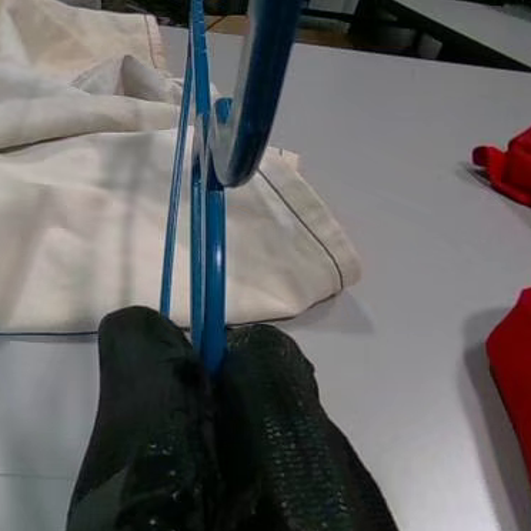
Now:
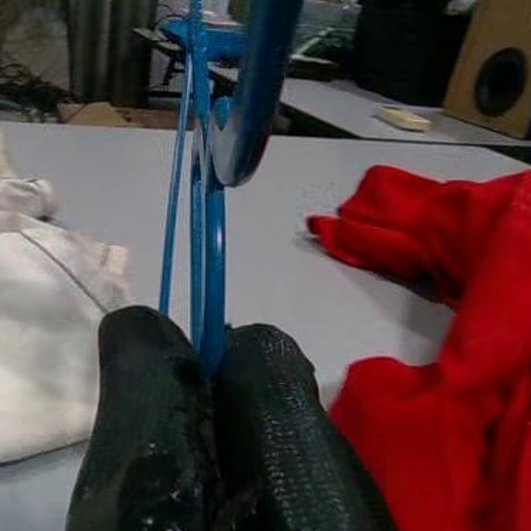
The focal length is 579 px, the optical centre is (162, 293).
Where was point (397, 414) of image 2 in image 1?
out of view
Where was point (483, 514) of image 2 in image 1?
out of view
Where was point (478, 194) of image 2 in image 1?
out of view
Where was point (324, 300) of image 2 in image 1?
[487, 231]
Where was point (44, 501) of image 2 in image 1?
hidden
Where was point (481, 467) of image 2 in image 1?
out of view
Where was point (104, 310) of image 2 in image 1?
[287, 205]
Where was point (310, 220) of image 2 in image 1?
[476, 151]
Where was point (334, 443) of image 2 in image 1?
on the gripper
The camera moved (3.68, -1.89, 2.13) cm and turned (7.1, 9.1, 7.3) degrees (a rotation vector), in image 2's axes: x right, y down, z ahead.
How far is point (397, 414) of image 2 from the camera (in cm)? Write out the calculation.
In image 1: out of view, so can't triangulate
Depth ~ 24.0 cm
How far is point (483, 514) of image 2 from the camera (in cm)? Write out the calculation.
In image 1: out of view, so can't triangulate
Depth ~ 20.1 cm
